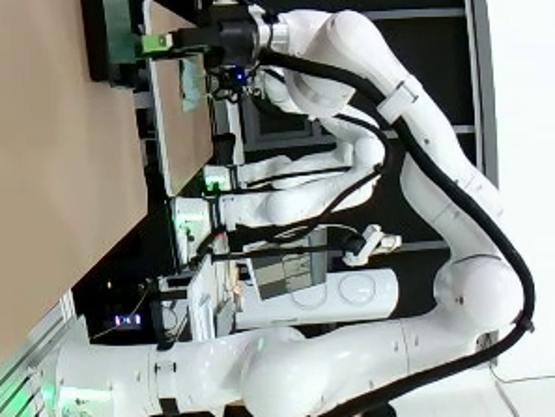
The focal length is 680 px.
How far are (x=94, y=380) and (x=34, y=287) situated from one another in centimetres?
39.4

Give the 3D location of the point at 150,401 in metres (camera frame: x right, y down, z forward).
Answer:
(-0.192, 0.289, 0.981)

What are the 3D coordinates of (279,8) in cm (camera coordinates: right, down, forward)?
(2.5, -143.8, 473.1)

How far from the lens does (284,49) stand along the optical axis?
998 millimetres

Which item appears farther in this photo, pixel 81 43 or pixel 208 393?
pixel 208 393

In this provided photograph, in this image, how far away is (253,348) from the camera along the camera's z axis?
0.997 meters

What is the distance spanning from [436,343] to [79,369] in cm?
52.4

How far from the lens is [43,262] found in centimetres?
63.8

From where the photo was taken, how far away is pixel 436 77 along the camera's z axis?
4849 mm

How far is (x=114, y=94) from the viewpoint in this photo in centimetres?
97.7

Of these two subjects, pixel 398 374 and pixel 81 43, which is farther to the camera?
pixel 398 374

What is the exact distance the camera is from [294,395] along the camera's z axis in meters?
0.919

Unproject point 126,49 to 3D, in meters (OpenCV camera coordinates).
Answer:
(-0.220, -0.240, 0.974)

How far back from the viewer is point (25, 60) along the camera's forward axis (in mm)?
636

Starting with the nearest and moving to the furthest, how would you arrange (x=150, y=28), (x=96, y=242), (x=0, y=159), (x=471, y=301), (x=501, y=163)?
(x=0, y=159) → (x=96, y=242) → (x=471, y=301) → (x=150, y=28) → (x=501, y=163)

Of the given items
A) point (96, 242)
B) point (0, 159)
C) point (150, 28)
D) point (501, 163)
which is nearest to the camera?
point (0, 159)

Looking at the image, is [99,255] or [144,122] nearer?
[99,255]

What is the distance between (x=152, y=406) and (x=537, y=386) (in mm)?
4414

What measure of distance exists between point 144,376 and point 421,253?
425.9cm

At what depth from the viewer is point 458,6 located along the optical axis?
15.509 ft

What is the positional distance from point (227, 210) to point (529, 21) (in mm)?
3373

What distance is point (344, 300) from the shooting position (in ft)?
13.729

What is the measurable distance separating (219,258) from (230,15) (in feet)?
5.397
